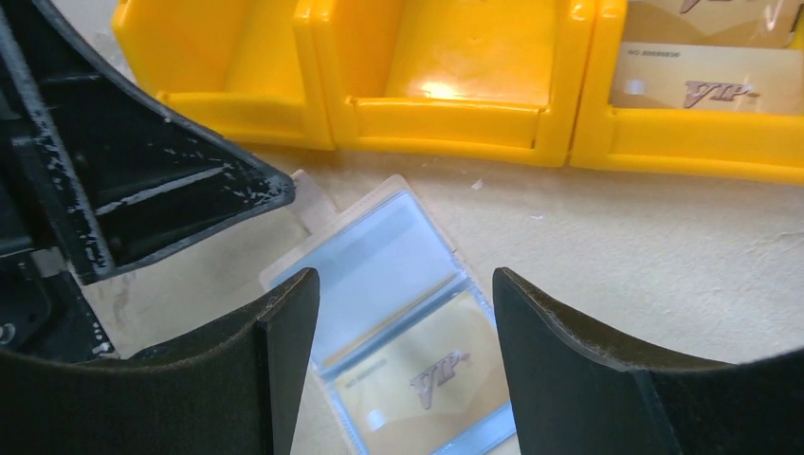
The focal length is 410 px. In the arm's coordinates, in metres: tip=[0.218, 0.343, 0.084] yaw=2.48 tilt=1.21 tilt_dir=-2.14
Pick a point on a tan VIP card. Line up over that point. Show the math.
Tan VIP card: at (423, 389)
Going straight down, the gripper lands at: (440, 303)
Gap right in the image ~ -0.010 m
Gap up in the image ~ -0.044 m
Image right, in the arm's axes = (cos(yaw), sin(yaw)) = (cos(2.48), sin(2.48)) = (-0.789, 0.614)
Image up, in the arm's axes = (-sin(yaw), cos(yaw)) = (-0.614, -0.789)
Move = gap right * image right + gap up * image up = -0.010 * (-0.789, 0.614) + (-0.044) * (-0.614, -0.789) = (0.035, 0.029) m
New position = tip + move = (0.218, 0.343) + (0.035, 0.029) = (0.253, 0.372) m
Length of the move = sqrt(0.035**2 + 0.029**2) = 0.045 m
Already lined up (within 0.02 m)? 0.045 >= 0.02, so no
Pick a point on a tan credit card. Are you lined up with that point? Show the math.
Tan credit card: at (707, 78)
Going straight down, the gripper lands at: (440, 303)
Gap right in the image ~ 0.144 m
Gap up in the image ~ 0.108 m
Image right, in the arm's axes = (cos(yaw), sin(yaw)) = (cos(2.48), sin(2.48)) = (-0.789, 0.614)
Image up, in the arm's axes = (-sin(yaw), cos(yaw)) = (-0.614, -0.789)
Move = gap right * image right + gap up * image up = 0.144 * (-0.789, 0.614) + 0.108 * (-0.614, -0.789) = (-0.180, 0.003) m
New position = tip + move = (0.218, 0.343) + (-0.180, 0.003) = (0.038, 0.346) m
Length of the move = sqrt((-0.180)**2 + 0.003**2) = 0.180 m
Lined up (within 0.02 m)? 0.180 >= 0.02, so no
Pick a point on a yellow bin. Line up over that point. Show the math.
Yellow bin: at (219, 54)
Going straight down, the gripper lands at: (440, 303)
Gap right in the image ~ -0.146 m
Gap up in the image ~ 0.171 m
Image right, in the arm's axes = (cos(yaw), sin(yaw)) = (cos(2.48), sin(2.48)) = (-0.789, 0.614)
Image up, in the arm's axes = (-sin(yaw), cos(yaw)) = (-0.614, -0.789)
Move = gap right * image right + gap up * image up = -0.146 * (-0.789, 0.614) + 0.171 * (-0.614, -0.789) = (0.010, -0.225) m
New position = tip + move = (0.218, 0.343) + (0.010, -0.225) = (0.228, 0.118) m
Length of the move = sqrt(0.010**2 + (-0.225)**2) = 0.225 m
Already lined up (within 0.02 m)? 0.225 >= 0.02, so no
